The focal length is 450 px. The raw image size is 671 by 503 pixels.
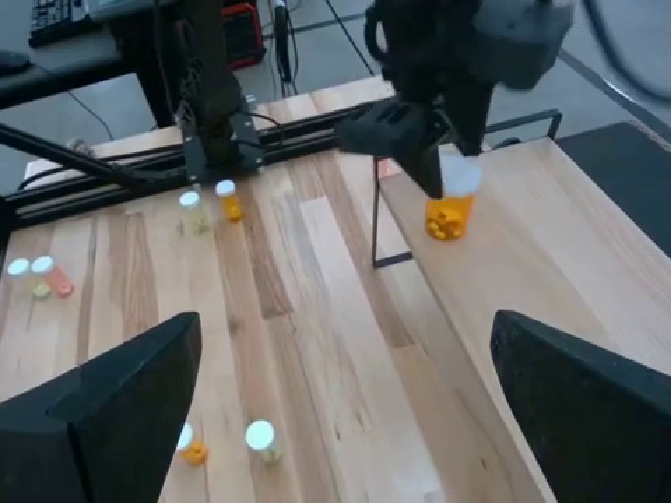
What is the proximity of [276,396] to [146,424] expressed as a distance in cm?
44.0

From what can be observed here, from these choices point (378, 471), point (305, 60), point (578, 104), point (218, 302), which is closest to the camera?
point (378, 471)

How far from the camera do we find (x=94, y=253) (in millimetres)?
647

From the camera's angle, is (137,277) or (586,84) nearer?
(137,277)

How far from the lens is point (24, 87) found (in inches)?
34.61

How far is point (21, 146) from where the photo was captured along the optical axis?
597 mm

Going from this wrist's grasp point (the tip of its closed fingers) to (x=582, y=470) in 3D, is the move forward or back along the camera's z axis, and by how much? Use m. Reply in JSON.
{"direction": "back", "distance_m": 0.030}

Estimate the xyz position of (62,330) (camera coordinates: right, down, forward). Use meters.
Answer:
(-0.358, 0.103, 0.565)

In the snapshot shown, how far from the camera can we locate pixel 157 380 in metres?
0.08

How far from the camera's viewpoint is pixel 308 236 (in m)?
0.64

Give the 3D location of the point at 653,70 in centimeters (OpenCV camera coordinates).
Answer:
(158.2, -90.4, 235.1)

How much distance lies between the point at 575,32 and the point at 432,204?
2891 mm

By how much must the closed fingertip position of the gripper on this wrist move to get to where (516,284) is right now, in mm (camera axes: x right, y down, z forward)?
(148, 9, 280)

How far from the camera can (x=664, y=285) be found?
0.38 m

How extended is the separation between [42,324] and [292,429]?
370 millimetres

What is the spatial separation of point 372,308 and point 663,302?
0.937ft

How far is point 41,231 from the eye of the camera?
68.6 cm

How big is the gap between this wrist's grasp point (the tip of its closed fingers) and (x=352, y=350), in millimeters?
425

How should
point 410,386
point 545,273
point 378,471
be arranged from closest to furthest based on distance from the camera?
1. point 545,273
2. point 378,471
3. point 410,386

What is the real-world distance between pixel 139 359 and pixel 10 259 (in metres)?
0.74

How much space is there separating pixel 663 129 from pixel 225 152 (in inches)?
84.44

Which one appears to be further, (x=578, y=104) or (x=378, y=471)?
(x=578, y=104)

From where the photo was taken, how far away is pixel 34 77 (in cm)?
88.0

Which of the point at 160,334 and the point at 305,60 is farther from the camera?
the point at 305,60

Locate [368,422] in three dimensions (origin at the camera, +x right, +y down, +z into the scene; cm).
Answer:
(3.3, 17.7, 47.0)

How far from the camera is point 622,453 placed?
0.234ft

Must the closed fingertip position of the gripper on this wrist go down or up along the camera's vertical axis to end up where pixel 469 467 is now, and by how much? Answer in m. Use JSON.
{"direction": "down", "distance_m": 0.188}
